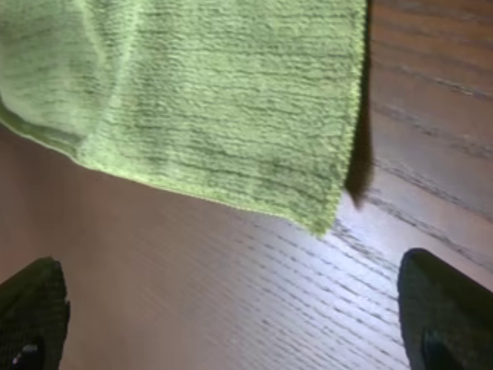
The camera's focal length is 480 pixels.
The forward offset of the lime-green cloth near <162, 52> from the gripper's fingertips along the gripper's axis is 14.7 centimetres.
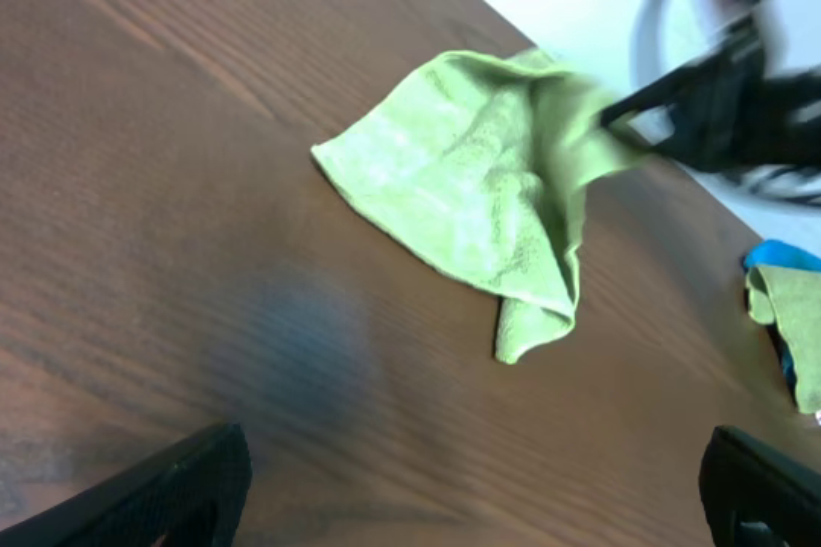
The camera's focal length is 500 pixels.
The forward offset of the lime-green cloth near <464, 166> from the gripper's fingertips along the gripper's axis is 28.6 centimetres.
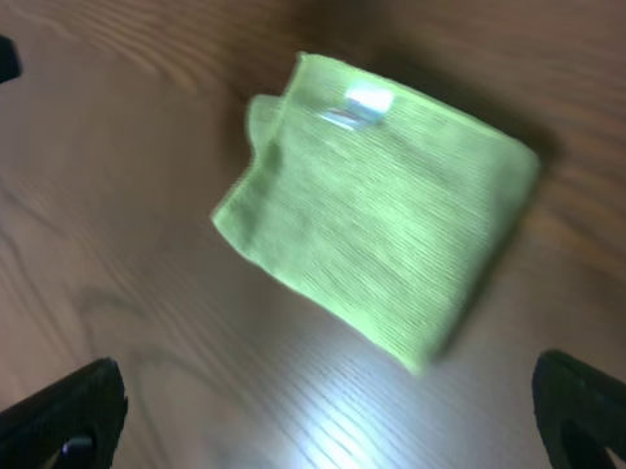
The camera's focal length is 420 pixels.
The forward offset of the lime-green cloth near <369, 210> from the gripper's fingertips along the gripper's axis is 13.3 centimetres.
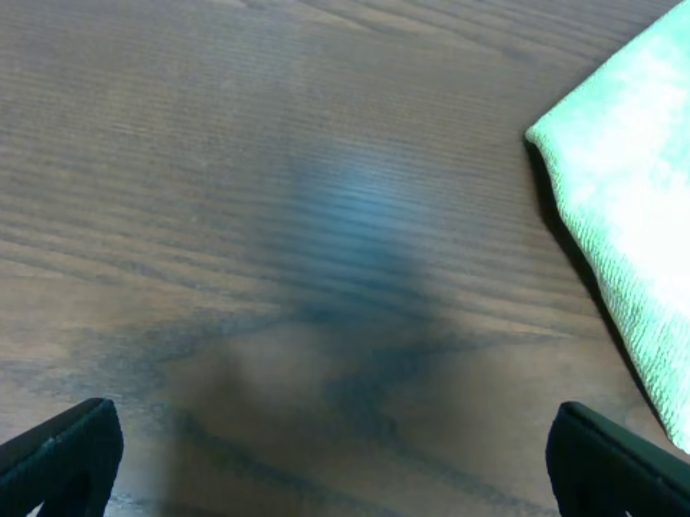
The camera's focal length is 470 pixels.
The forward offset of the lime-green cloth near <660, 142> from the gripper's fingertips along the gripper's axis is 19.8 centimetres.
